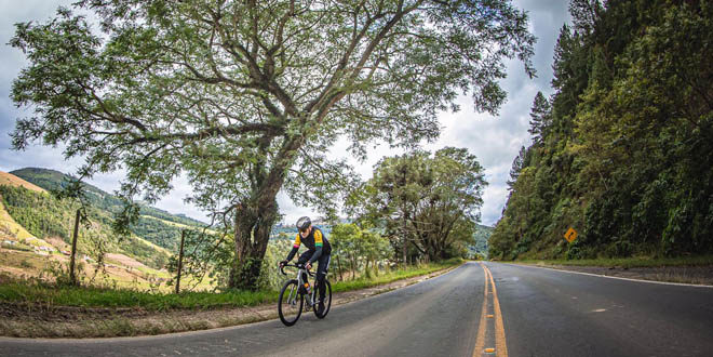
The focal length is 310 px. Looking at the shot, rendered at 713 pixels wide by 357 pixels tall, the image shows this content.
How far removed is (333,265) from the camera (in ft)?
59.0

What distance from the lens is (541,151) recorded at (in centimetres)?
5300

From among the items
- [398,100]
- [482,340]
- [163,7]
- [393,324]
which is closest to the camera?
[482,340]

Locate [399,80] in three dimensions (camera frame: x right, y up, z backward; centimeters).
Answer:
(147, 336, -1053)

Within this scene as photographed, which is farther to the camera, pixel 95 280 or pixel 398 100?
pixel 398 100

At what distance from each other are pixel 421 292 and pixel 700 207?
431 inches

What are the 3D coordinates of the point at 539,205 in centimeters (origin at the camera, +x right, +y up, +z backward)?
(2488, -360, -4162)

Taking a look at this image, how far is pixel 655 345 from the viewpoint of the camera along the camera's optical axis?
3.14 metres

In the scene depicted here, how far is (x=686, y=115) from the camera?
37.9 feet

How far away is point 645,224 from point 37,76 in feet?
75.7

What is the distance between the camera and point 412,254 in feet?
136

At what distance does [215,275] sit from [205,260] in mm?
825

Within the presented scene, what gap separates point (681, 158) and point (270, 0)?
16521 millimetres

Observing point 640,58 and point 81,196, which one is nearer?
point 81,196

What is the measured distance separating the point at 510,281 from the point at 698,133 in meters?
8.72

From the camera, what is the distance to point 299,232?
6.30 m

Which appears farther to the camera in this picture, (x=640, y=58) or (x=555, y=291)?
(x=640, y=58)

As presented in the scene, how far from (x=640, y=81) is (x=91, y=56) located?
688 inches

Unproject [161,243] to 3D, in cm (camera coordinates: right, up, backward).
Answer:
(-819, -275, -1287)

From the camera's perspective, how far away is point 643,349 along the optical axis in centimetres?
305

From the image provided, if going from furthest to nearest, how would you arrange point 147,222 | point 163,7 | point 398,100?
point 147,222 → point 398,100 → point 163,7

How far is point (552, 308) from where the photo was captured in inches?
228

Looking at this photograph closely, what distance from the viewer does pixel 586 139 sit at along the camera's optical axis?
69.2ft
